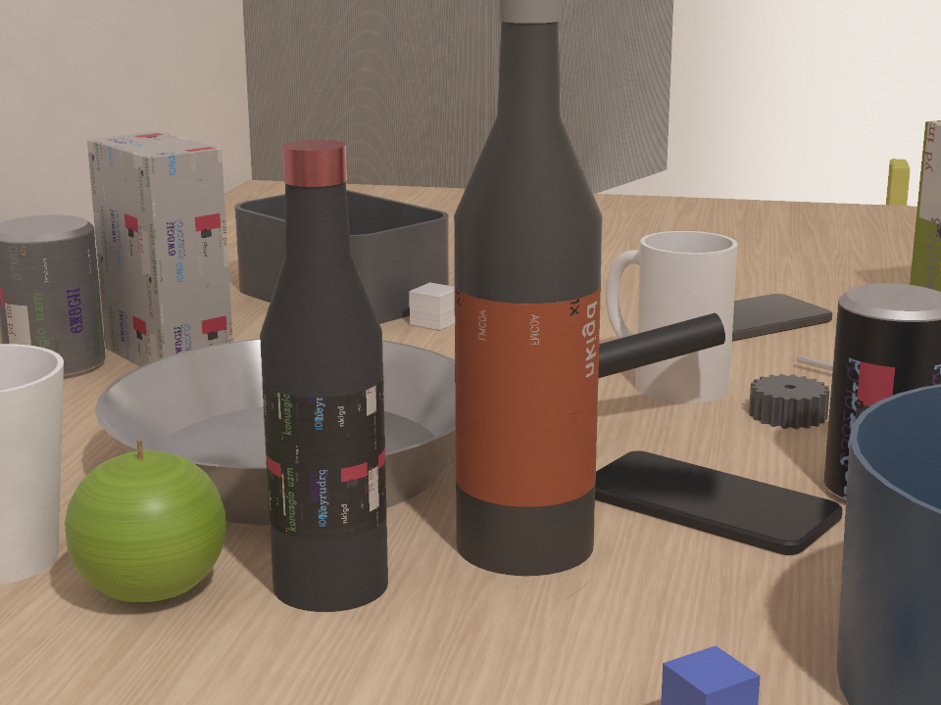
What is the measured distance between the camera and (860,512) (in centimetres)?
60.7

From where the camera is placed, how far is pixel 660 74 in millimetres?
5612

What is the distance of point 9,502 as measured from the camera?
0.731 m

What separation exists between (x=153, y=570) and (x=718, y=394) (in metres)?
0.462

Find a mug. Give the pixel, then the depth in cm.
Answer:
(676,302), 98.1 cm

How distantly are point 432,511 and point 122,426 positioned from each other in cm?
20.8

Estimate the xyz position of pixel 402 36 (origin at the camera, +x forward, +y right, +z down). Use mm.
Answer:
(4258, -203, -944)

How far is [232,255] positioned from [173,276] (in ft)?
1.218

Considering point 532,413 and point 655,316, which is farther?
point 655,316

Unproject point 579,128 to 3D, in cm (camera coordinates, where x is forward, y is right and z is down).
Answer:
(518.8, 39.8, -81.5)

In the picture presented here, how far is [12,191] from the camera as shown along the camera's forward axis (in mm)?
1207

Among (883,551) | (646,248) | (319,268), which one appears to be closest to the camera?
(883,551)

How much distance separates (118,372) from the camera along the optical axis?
1.069 m

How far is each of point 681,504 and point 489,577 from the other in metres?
0.133

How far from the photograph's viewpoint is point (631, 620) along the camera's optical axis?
708 millimetres

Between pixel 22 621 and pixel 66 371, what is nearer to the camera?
pixel 22 621

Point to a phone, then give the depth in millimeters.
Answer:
[717, 501], 823 millimeters

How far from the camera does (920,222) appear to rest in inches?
45.08

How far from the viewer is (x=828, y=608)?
0.719m
